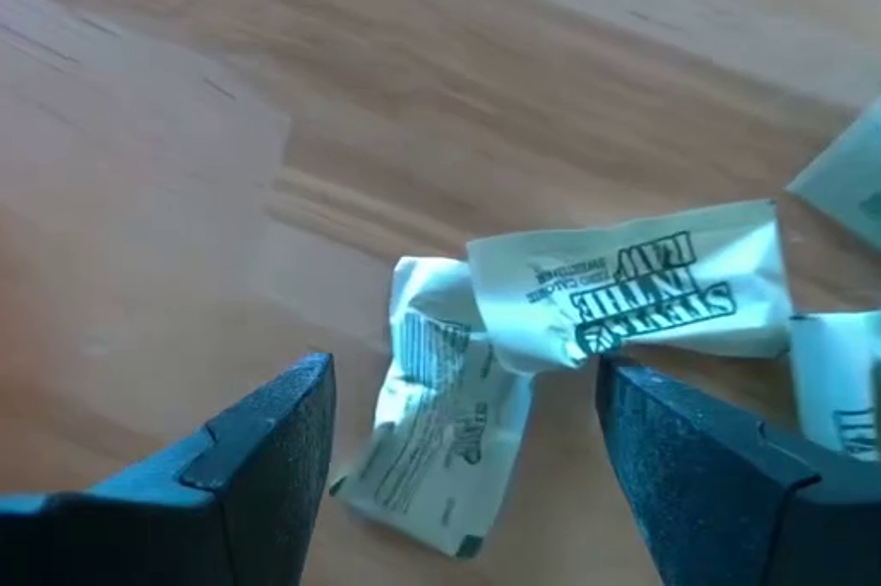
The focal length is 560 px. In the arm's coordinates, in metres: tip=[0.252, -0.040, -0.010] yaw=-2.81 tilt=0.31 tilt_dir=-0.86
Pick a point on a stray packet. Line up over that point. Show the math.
Stray packet: at (424, 482)
Going straight down, the gripper lands at: (474, 374)
Gap right in the picture: about -0.010 m
Gap up in the picture: about -0.024 m
Picture right, in the arm's axes = (cos(yaw), sin(yaw)) = (cos(-2.81), sin(-2.81)) = (-0.946, -0.326)
Picture up, in the arm's axes = (-sin(yaw), cos(yaw)) = (0.326, -0.946)
Move = gap right * picture right + gap up * picture up = -0.010 * (-0.946, -0.326) + (-0.024) * (0.326, -0.946) = (0.002, 0.026) m
New position = tip + move = (0.252, -0.040) + (0.002, 0.026) = (0.254, -0.014) m
Length of the move = sqrt(0.002^2 + 0.026^2) = 0.026 m
Already lined up (within 0.02 m)? 0.026 >= 0.02, so no
